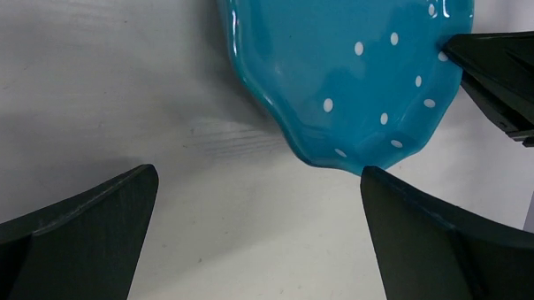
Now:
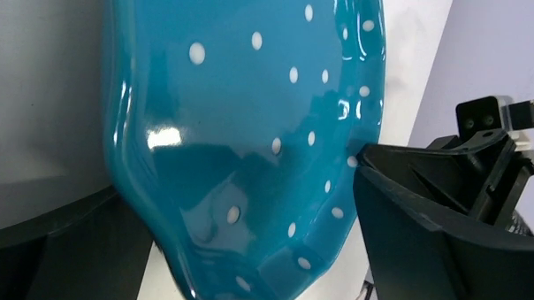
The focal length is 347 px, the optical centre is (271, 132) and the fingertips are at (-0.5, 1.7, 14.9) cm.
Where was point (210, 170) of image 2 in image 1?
[304, 71]
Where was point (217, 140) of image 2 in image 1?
[306, 48]
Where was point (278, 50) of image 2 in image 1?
out of view
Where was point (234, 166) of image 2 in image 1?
[323, 68]
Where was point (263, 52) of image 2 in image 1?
out of view
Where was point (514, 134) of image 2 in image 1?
out of view
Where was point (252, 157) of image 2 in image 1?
[338, 59]
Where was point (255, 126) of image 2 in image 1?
[337, 34]
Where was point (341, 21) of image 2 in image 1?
out of view
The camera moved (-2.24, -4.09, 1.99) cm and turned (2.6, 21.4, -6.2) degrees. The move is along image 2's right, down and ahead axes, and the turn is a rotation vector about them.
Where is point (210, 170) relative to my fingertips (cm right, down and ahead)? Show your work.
In image 1: (304, 71)
Lens distortion: small
Corrected for the turn = (304, 71) rotated by (-2.6, -21.4, 6.2) degrees = (178, 82)
Disparity in y = 82 − 170 = -88 px
Pixels from centre = 82 − 132 = -50 px
Depth = (focal length × move down − pixels from centre × move ahead) ÷ disparity = (347 × (-4.09) − (-50) × 1.99) ÷ (-88) = (-1419.23 − (-99.5)) ÷ (-88) = -1319.73 ÷ (-88) = 15.0 cm
Right of the camera = (x − centre x) × depth ÷ focal length = (210 − 271) × 15.0 ÷ 347 = -2.6 cm
Down from the camera = (y − centre y) × depth ÷ focal length = (170 − 132) × 15.0 ÷ 347 = 1.6 cm
Offset = (right, down, depth) − fingertips = (-2.6, 1.6, 15.0) − (-0.5, 1.7, 14.9) = (-2.1, -0.1, 0.1) cm
Is that point where the fingertips would close? maybe
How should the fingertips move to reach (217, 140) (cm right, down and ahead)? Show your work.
In image 1: (306, 48)
Lens distortion: small
Corrected for the turn = (306, 48) rotated by (-2.6, -21.4, 6.2) degrees = (183, 60)
Disparity in y = 60 − 140 = -80 px
Pixels from centre = 60 − 132 = -72 px
Depth = (focal length × move down − pixels from centre × move ahead) ÷ disparity = (347 × (-4.09) − (-72) × 1.99) ÷ (-80) = (-1419.23 − (-143.28)) ÷ (-80) = -1275.95 ÷ (-80) = 15.9 cm
Right of the camera = (x − centre x) × depth ÷ focal length = (217 − 271) × 15.9 ÷ 347 = -2.5 cm
Down from the camera = (y − centre y) × depth ÷ focal length = (140 − 132) × 15.9 ÷ 347 = 0.4 cm
Offset = (right, down, depth) − fingertips = (-2.5, 0.4, 15.9) − (-0.5, 1.7, 14.9) = (-2.0, -1.3, 1.0) cm
Is that point where the fingertips would close? no
